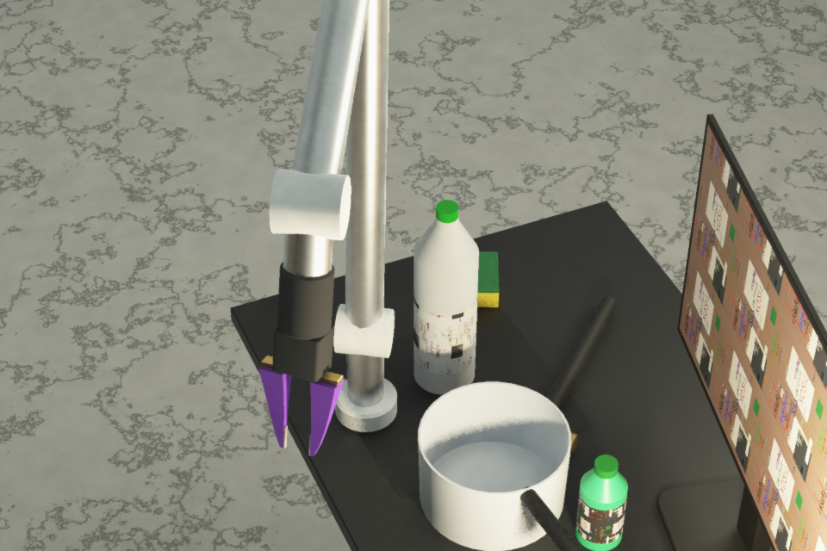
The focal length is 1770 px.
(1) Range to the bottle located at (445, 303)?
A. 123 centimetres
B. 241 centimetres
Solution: B.
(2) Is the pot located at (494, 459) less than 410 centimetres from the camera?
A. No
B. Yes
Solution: B.
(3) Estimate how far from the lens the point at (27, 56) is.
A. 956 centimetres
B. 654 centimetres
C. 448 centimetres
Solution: C.
